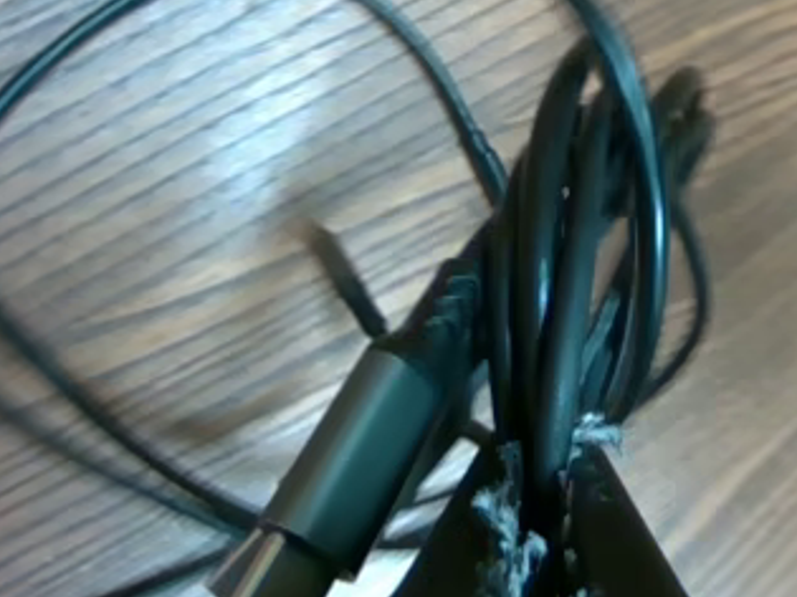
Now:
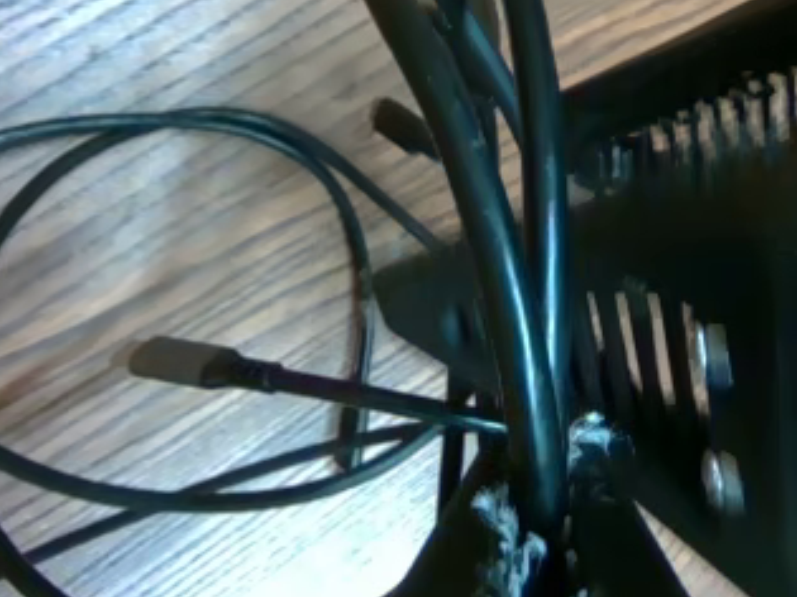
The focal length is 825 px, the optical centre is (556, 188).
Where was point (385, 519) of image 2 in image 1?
hidden
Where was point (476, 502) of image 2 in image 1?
on the gripper
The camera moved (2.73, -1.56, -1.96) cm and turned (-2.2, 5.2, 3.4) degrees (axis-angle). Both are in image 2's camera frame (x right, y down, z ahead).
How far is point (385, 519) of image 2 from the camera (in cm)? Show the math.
Match in image 1: hidden, so can't triangulate
Estimated depth ≈ 30.2 cm
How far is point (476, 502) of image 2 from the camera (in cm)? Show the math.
Match in image 1: it moves with the camera, so can't triangulate
Estimated depth ≈ 7.4 cm
